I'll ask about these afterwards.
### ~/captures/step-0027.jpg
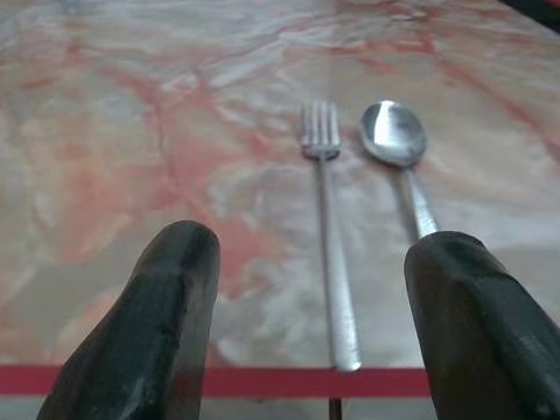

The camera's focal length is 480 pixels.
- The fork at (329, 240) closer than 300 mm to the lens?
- yes
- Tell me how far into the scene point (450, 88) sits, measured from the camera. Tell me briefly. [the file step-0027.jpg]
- About 402 mm.
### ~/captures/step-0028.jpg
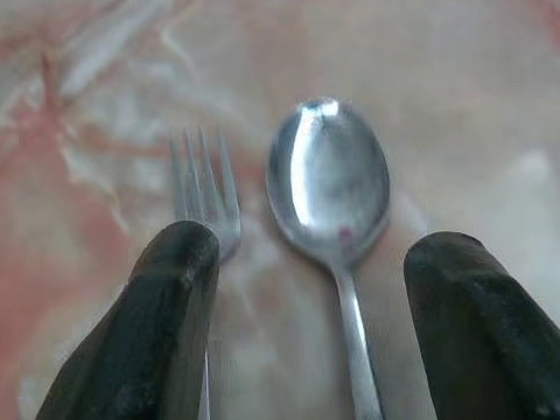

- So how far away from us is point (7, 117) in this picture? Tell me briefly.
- The depth is 246 mm.
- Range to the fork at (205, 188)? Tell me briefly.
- 185 mm or so.
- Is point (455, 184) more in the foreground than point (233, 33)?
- yes
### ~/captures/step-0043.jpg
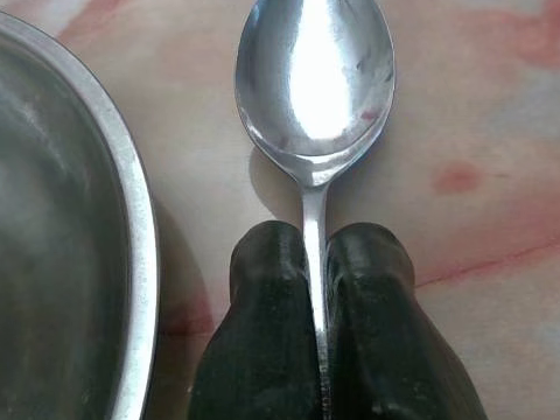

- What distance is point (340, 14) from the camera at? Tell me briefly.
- Point (340, 14) sits about 121 mm away.
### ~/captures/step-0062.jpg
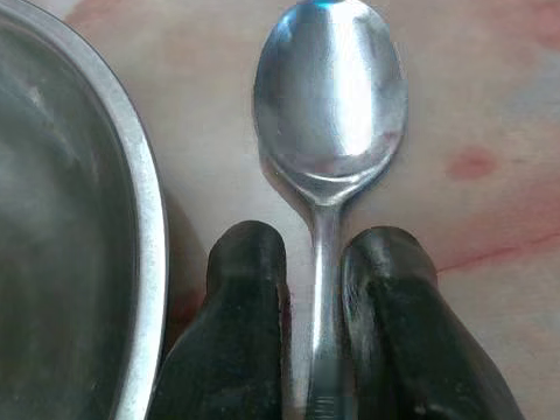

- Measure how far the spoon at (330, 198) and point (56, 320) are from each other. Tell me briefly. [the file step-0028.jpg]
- 103 mm or so.
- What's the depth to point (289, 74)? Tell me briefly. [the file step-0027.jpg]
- 415 mm, roughly.
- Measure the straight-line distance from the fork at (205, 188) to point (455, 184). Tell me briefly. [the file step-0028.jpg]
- Approximately 92 mm.
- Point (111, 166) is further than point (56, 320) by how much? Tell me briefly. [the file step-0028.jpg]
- by 43 mm
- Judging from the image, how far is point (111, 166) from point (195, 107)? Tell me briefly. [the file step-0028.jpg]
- Close to 46 mm.
